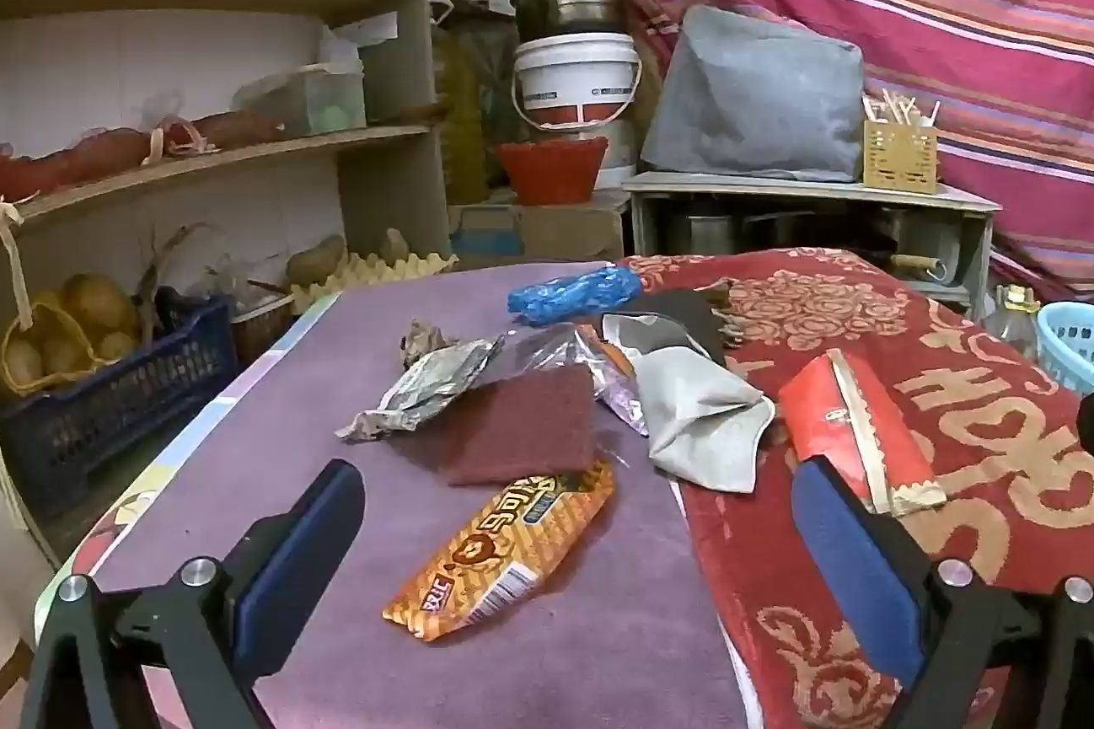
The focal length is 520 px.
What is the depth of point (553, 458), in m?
0.25
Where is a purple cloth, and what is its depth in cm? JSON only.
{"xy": [596, 700], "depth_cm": 14.8}
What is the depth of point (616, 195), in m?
1.04
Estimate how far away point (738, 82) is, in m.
0.94
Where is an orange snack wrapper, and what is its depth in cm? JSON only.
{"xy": [530, 525], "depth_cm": 21.7}
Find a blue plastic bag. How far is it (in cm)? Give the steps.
Location: (539, 304)
Edges: (510, 312), (639, 280)
Apparent size = sqrt((639 - 510)**2 + (312 - 280)**2) = 133 px
Actual size ~ 12.4 cm
Depth = focal length * actual size / apparent size = 520 * 12.4 / 133 = 48.5 cm
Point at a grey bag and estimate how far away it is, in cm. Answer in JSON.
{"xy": [764, 99], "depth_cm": 92.6}
